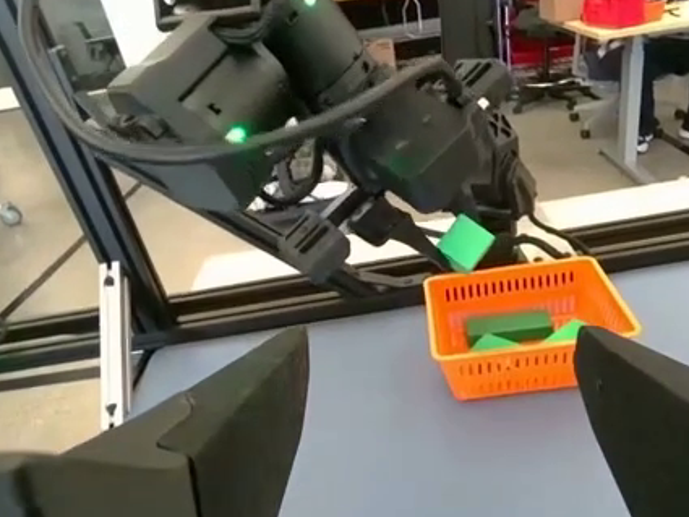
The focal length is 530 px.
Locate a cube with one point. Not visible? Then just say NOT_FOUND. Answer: (469,242)
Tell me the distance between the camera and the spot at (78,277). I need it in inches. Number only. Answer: 105.0
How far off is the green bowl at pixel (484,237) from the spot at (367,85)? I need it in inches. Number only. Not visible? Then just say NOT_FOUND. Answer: NOT_FOUND
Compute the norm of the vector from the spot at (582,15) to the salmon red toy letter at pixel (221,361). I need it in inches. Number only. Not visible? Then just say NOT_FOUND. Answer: NOT_FOUND
